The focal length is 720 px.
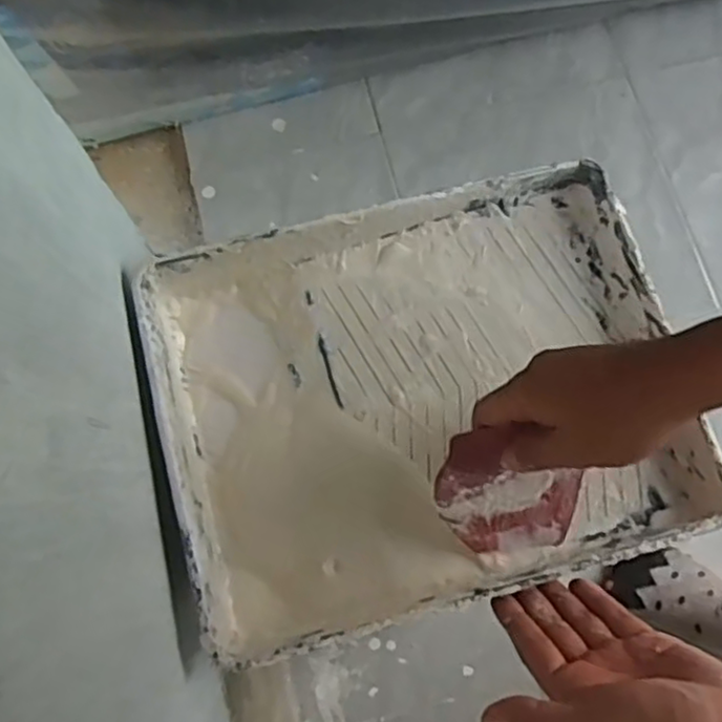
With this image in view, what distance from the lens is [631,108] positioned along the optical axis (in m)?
1.06

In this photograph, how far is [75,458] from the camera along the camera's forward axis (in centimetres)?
33.3

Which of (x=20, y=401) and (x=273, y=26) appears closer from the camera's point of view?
(x=20, y=401)

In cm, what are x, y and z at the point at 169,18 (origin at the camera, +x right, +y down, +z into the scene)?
(-20.8, -37.3, 76.6)

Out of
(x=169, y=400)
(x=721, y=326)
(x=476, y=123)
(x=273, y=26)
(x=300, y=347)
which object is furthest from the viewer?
(x=476, y=123)

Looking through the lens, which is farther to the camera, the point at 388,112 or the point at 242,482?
the point at 388,112

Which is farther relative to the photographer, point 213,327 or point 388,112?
point 388,112

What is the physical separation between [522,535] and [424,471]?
78mm

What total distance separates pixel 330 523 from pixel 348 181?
0.66m

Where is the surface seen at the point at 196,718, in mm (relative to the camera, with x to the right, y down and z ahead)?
(-103, 225, 456)

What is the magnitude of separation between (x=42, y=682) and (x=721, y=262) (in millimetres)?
1027

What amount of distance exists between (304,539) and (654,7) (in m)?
1.00

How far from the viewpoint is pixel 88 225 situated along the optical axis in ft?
1.43

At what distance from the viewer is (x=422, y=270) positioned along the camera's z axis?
0.54 metres

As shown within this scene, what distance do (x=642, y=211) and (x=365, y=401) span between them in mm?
696

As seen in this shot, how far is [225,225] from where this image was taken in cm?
103.7

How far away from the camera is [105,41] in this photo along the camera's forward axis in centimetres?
78.0

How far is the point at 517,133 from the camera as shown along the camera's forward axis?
3.459 ft

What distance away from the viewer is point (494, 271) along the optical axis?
536 mm

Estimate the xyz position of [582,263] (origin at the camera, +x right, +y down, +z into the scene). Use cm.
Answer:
(16.4, -7.2, 53.2)

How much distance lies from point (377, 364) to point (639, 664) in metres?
0.25

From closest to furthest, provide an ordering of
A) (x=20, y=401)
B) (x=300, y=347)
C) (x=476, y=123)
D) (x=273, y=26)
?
(x=20, y=401) → (x=300, y=347) → (x=273, y=26) → (x=476, y=123)

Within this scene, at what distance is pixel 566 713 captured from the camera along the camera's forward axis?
1.214ft
